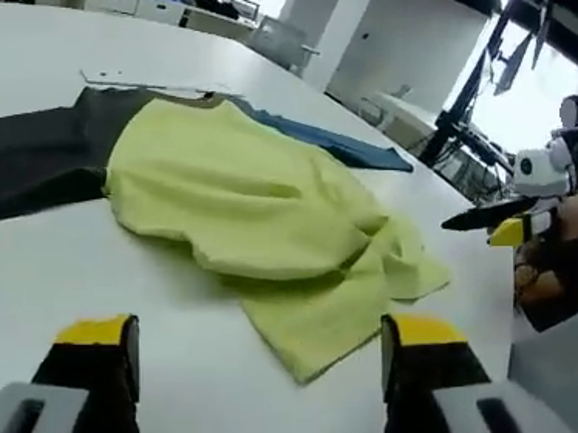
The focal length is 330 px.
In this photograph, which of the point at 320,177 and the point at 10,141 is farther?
the point at 320,177

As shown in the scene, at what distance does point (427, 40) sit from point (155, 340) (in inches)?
203.70

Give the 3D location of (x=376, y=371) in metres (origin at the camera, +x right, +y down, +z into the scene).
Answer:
(0.061, 0.107, 0.201)

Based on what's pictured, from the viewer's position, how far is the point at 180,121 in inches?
13.71

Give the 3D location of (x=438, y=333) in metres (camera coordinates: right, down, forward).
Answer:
(0.049, 0.039, 0.094)

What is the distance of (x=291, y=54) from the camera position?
2.717 metres

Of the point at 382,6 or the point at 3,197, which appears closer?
the point at 3,197

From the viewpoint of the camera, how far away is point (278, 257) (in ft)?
0.718

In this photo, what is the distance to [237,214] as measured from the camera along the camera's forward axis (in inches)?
10.12

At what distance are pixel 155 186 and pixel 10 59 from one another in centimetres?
34.8

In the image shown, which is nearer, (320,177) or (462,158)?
(320,177)

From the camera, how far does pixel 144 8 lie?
1830 millimetres

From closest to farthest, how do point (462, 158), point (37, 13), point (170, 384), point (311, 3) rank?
point (170, 384) → point (37, 13) → point (462, 158) → point (311, 3)

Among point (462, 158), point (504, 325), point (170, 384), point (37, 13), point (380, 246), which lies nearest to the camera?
point (170, 384)

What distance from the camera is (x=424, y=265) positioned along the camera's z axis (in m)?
0.344

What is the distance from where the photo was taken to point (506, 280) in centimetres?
44.6

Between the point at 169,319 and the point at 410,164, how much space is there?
64.4 centimetres

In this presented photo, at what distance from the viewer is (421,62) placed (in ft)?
13.728

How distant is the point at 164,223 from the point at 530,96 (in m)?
4.565

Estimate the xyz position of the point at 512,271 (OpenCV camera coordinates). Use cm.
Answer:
(41.6, 11.2, 49.7)

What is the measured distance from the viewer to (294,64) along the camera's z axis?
2.827m

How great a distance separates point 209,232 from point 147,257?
0.169 feet

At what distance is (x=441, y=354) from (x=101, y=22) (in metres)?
0.898
